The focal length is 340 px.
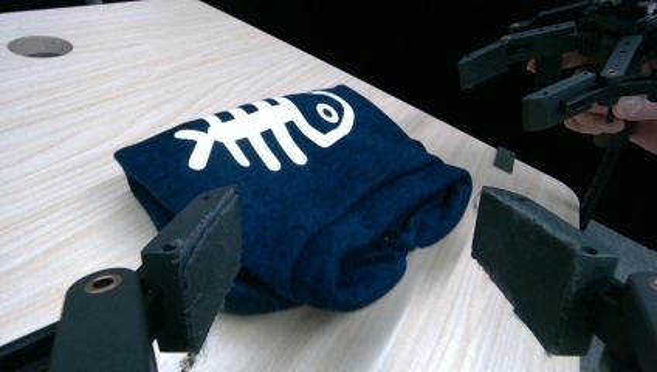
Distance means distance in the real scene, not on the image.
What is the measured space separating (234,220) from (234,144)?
0.13m

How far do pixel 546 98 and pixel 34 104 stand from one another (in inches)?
14.40

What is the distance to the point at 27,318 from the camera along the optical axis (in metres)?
0.16

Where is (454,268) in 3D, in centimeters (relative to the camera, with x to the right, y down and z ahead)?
(9.1, 6.0, 24.3)

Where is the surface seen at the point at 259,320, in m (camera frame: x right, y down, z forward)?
(-0.038, 0.073, 0.184)

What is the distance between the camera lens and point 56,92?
28.2 cm

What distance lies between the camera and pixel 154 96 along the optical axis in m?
0.31

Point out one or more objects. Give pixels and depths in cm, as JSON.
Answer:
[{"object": "cloth", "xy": [310, 192], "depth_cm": 21.7}]

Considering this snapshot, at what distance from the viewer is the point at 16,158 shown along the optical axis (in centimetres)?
22.3

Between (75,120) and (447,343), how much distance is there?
0.31 meters

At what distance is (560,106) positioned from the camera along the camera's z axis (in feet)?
0.64

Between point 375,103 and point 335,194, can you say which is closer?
point 335,194

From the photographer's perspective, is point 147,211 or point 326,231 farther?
point 147,211

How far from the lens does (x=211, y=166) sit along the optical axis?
0.19m

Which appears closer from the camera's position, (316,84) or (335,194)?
(335,194)

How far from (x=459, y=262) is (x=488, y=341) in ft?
0.19

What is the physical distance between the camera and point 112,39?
367 mm

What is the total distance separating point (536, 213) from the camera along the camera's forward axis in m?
0.08
